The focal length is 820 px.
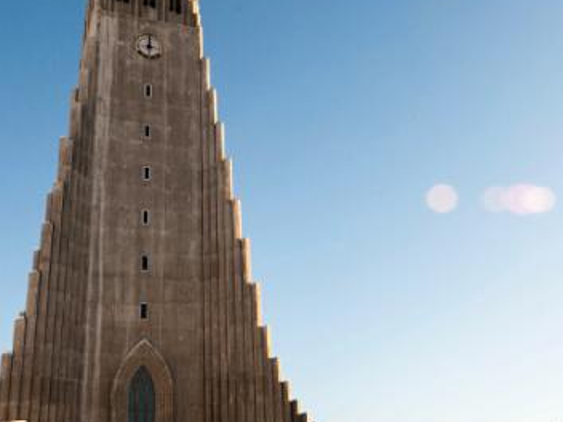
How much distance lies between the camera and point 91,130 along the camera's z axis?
3410 centimetres

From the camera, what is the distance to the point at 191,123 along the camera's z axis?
35976mm

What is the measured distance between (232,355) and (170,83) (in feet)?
40.9

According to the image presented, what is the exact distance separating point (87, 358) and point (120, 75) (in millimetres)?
12237

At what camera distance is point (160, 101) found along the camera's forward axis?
35.9 meters

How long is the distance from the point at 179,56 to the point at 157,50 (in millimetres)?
1010

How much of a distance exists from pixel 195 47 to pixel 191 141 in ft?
16.8

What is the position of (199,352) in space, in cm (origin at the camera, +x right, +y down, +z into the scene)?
(-302, 528, 3136)

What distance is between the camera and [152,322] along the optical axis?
31460 mm

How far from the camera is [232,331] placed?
104ft

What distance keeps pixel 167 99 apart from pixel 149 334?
10.5 m

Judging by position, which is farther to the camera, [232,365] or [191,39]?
[191,39]

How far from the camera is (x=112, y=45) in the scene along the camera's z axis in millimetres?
36120

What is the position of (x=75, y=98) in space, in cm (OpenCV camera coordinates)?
(-827, -459, 3482)

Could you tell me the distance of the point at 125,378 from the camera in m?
30.2

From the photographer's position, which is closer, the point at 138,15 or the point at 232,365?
the point at 232,365

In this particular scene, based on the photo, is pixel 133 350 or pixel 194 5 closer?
pixel 133 350

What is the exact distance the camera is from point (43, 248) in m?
30.9

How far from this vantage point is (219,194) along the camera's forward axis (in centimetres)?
3440

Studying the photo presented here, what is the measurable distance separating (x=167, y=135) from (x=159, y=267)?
604cm

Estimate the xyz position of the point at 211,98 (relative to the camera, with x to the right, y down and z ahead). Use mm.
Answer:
(-3004, -4951, 36851)
